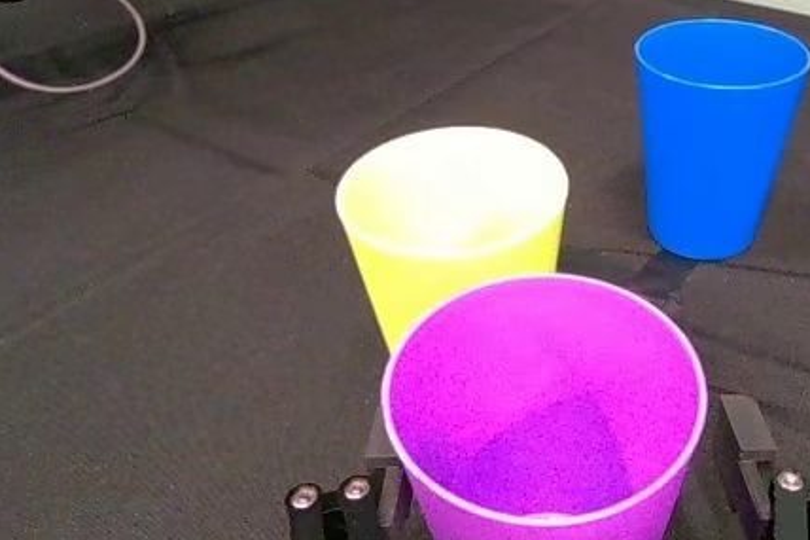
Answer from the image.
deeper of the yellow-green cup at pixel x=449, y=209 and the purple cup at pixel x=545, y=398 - The yellow-green cup
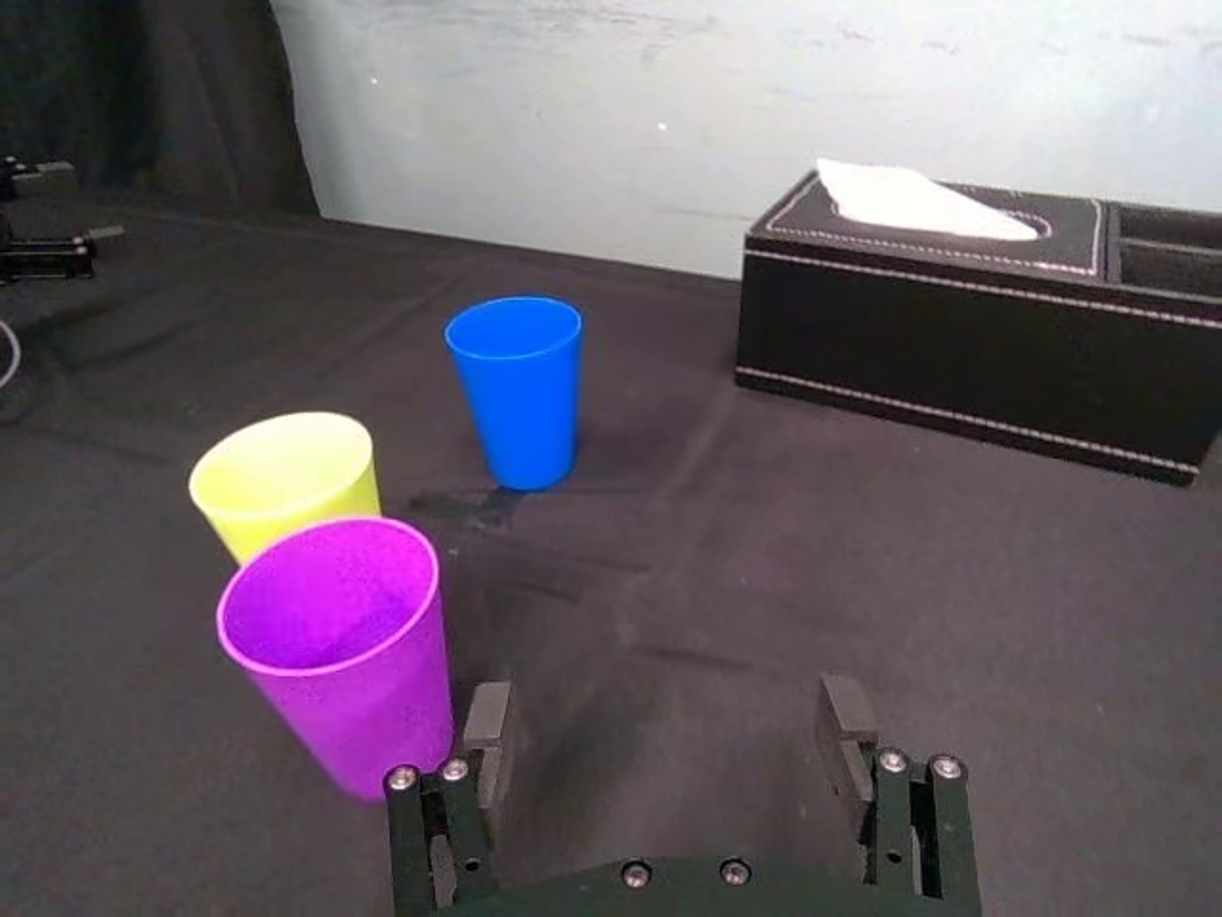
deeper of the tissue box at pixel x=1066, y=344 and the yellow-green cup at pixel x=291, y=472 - The tissue box
